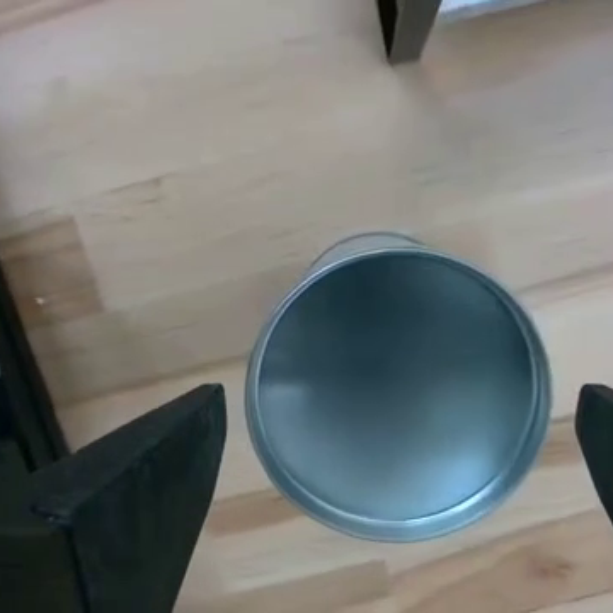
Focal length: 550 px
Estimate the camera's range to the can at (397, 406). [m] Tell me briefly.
Roughly 0.127 m.
